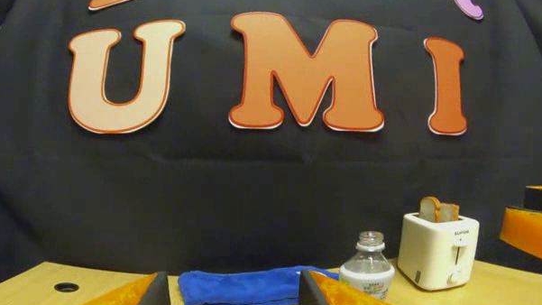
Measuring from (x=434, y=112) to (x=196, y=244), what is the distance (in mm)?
718

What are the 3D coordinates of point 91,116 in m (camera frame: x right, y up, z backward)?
(-0.443, 0.102, -0.613)

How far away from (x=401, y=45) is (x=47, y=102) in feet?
3.235

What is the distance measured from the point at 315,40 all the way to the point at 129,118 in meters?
0.512

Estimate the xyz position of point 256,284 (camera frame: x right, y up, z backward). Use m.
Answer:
(-0.022, -0.316, -0.550)

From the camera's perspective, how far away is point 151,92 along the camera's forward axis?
24.87 inches

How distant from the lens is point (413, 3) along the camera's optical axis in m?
0.714

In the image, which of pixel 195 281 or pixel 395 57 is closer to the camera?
pixel 195 281

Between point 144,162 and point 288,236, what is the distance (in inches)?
15.52

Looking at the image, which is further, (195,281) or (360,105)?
(360,105)

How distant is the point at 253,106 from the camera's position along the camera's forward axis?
2.125ft

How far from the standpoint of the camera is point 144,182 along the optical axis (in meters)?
0.622

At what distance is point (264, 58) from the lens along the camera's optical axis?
65.5cm

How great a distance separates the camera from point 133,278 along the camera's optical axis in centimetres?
58.9

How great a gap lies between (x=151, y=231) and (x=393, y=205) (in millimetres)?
598

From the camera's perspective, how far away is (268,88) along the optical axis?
653 mm

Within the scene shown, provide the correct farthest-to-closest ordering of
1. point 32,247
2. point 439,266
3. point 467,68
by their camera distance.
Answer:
point 467,68 > point 32,247 > point 439,266

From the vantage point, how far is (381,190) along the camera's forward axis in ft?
2.211

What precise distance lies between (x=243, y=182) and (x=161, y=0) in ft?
2.003

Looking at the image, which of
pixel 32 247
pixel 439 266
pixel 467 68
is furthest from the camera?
pixel 467 68

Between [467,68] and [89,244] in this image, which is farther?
[467,68]

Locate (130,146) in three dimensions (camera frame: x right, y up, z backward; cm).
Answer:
(-32.8, 1.6, -61.9)

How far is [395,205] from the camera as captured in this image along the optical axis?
673 mm
